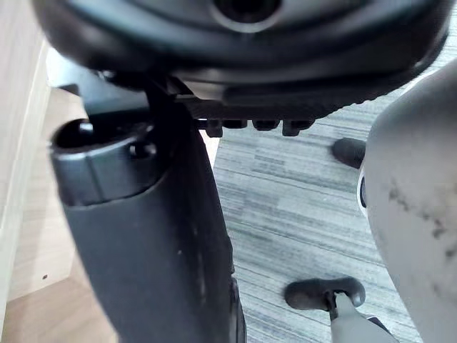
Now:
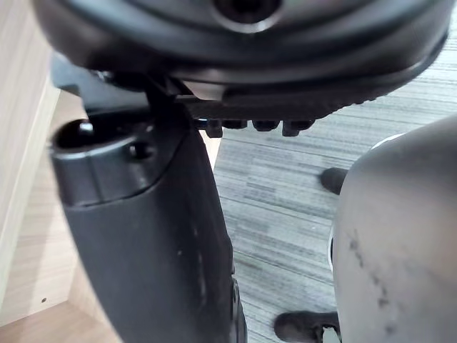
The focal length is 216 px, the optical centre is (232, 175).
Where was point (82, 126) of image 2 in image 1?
on the gripper
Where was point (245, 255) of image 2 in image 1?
[255, 228]
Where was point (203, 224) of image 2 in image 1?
on the gripper
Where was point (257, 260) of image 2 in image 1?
[267, 232]
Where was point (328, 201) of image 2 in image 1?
[339, 172]
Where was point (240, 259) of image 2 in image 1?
[249, 231]
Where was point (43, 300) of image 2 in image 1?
[44, 277]
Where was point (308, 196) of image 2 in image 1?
[319, 167]
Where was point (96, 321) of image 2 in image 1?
hidden
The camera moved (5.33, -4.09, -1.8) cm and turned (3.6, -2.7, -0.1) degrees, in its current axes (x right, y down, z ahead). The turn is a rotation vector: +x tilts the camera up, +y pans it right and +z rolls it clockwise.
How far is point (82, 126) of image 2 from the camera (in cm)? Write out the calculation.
Match in image 1: it moves with the camera, so can't triangulate
Depth ≈ 5.0 cm
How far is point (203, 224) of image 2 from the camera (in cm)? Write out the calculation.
Match in image 1: it moves with the camera, so can't triangulate
Depth ≈ 6.4 cm
